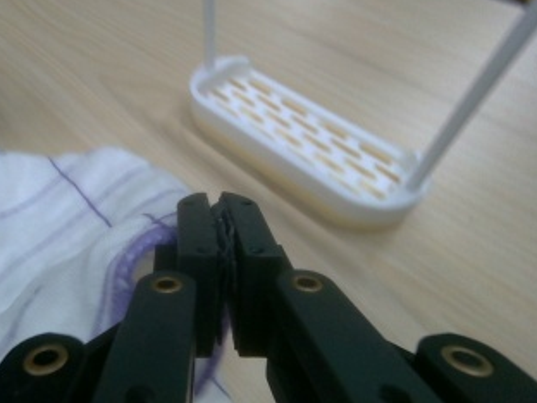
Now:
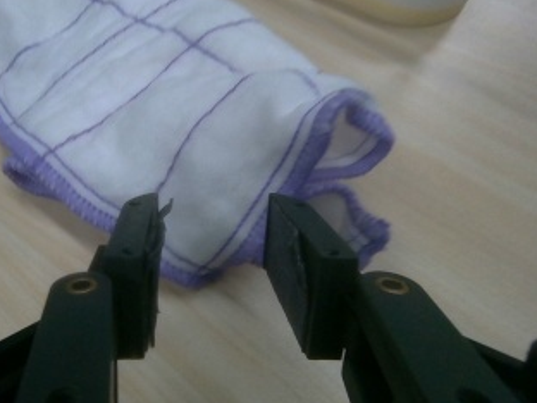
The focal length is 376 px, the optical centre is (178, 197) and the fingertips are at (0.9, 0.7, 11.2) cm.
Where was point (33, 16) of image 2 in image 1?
[4, 187]
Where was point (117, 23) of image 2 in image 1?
[76, 206]
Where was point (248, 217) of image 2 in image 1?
out of view
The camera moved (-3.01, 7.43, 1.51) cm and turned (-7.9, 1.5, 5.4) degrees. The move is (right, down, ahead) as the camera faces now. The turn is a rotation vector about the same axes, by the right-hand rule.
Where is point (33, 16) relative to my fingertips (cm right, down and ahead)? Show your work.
In image 1: (4, 187)
Lens distortion: small
With the camera's turn undone = (4, 187) rotated by (7.9, -1.5, -5.4) degrees = (-13, 152)
Shift in y = 152 - 16 = 136 px
Pixels from centre = 152 - 197 = -45 px
Depth = (focal length * move down - pixels from centre * move ahead) / shift = (376 * 7.43 - (-45) * 1.51) / 136 = (2793.68 - (-67.95)) / 136 = 2861.63 / 136 = 21.0 cm
Right of the camera = (x - centre x) * depth / focal length = (33 - 178) * 21.0 / 376 = -8.1 cm
Down from the camera = (y - centre y) * depth / focal length = (16 - 197) * 21.0 / 376 = -10.1 cm
Offset = (right, down, depth) - fingertips = (-8.1, -10.1, 21.0) - (0.9, 0.7, 11.2) = (-9.0, -10.8, 9.8) cm
If I closed now, would that point be between the fingertips? no
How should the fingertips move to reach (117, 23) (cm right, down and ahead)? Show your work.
In image 1: (76, 206)
Lens distortion: small
With the camera's turn undone = (76, 206) rotated by (7.9, -1.5, -5.4) degrees = (64, 164)
Shift in y = 164 - 23 = 141 px
Pixels from centre = 164 - 197 = -33 px
Depth = (focal length * move down - pixels from centre * move ahead) / shift = (376 * 7.43 - (-33) * 1.51) / 141 = (2793.68 - (-49.83)) / 141 = 2843.51 / 141 = 20.2 cm
Right of the camera = (x - centre x) * depth / focal length = (117 - 178) * 20.2 / 376 = -3.3 cm
Down from the camera = (y - centre y) * depth / focal length = (23 - 197) * 20.2 / 376 = -9.3 cm
Offset = (right, down, depth) - fingertips = (-3.3, -9.3, 20.2) - (0.9, 0.7, 11.2) = (-4.2, -10.0, 9.0) cm
If I closed now, would that point be between the fingertips? no
